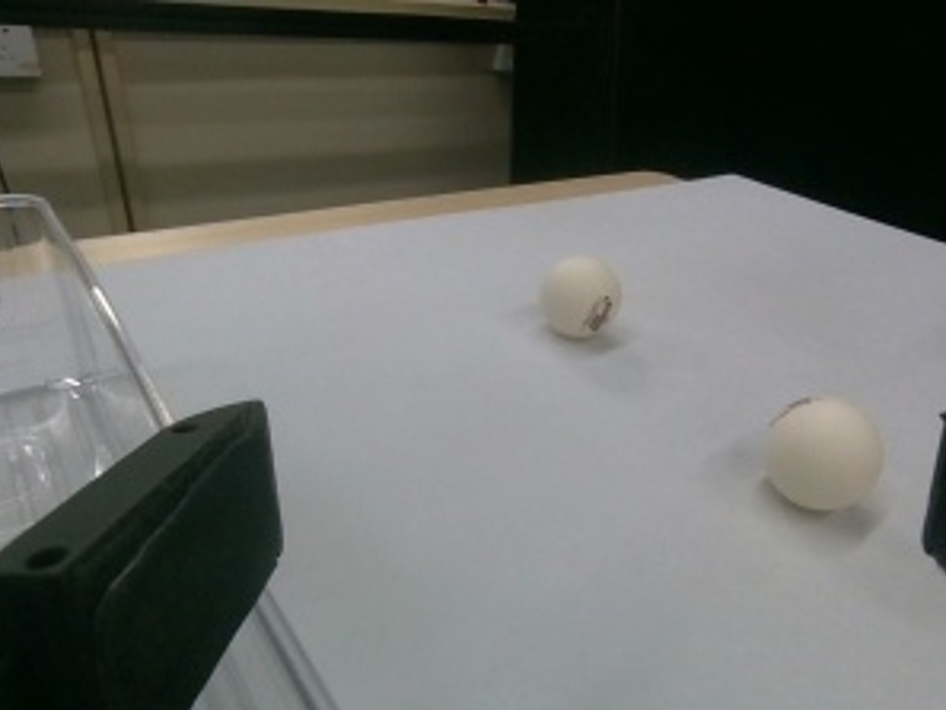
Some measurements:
**Tell me how wide the white ball located at (x=826, y=444) is. Report lengths in millimetres. Leave out the unit.**
38

